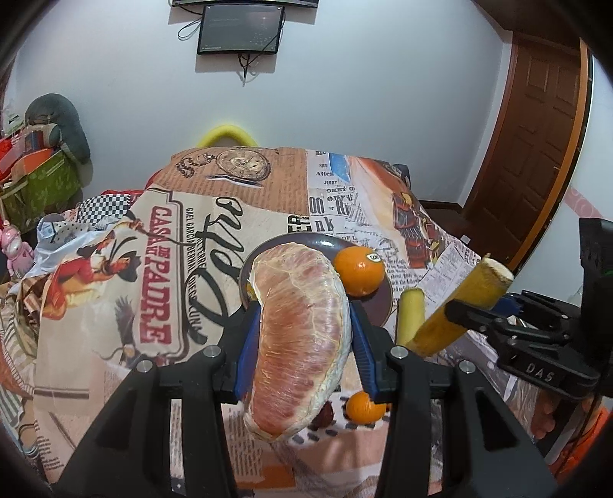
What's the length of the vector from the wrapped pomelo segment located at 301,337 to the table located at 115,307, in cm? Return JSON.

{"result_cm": 24.5}

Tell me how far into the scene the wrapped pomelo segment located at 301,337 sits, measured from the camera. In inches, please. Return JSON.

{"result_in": 3.7}

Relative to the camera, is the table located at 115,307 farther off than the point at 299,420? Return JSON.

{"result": true}

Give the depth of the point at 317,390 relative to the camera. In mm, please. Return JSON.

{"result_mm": 84}

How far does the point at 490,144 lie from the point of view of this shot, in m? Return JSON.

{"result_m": 1.469}

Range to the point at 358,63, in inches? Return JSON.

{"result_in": 40.0}

